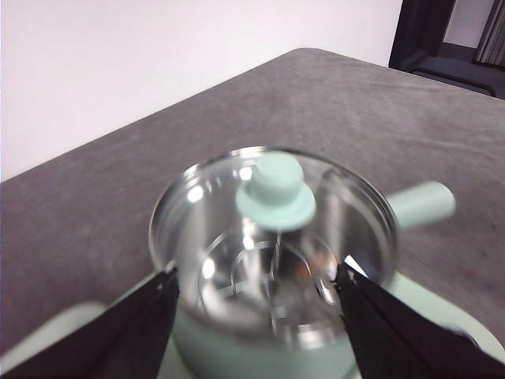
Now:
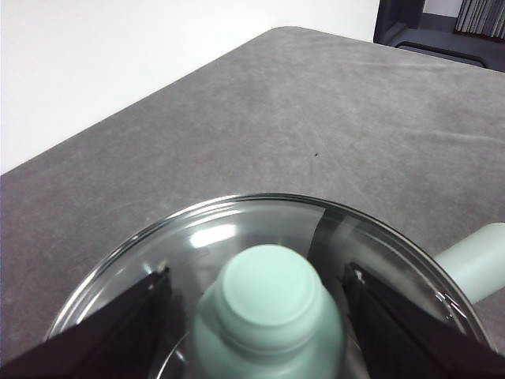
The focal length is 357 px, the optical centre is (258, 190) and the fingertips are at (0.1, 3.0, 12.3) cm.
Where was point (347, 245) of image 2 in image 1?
[337, 188]
